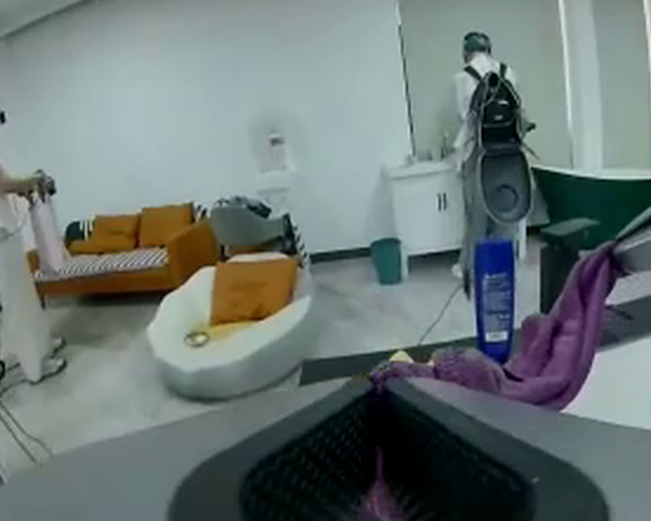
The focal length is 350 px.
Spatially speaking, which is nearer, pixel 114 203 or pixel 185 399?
pixel 185 399

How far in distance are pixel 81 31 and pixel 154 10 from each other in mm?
841

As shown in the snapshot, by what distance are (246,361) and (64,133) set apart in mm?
3156

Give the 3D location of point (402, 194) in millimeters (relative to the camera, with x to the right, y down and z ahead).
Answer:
(549, -473, 2493)

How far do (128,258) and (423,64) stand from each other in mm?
3045

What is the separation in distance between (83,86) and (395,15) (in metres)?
3.00

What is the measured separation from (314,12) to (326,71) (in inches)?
20.59

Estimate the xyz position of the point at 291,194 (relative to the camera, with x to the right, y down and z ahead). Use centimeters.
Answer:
(-29.4, -54.8, 296.7)

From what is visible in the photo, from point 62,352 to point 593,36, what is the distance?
508.7 centimetres

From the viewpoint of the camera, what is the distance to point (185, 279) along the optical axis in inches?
109.03

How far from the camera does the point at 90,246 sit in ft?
10.70

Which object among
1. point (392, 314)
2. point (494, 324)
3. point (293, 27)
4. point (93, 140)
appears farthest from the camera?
point (93, 140)

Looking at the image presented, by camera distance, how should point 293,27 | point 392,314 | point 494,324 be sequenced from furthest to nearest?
point 293,27 → point 392,314 → point 494,324

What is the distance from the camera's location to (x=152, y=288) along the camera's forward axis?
2.83m

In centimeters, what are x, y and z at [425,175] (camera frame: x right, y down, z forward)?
(71.3, -60.4, 242.6)

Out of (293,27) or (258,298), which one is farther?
(293,27)

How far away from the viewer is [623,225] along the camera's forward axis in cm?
231.6

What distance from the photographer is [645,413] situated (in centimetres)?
36.3

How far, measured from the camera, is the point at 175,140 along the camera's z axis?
3034 mm

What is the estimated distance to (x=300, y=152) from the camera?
116.79 inches

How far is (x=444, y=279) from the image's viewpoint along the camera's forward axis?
2.55 m

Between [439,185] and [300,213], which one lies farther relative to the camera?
[300,213]

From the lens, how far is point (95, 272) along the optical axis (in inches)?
112.20
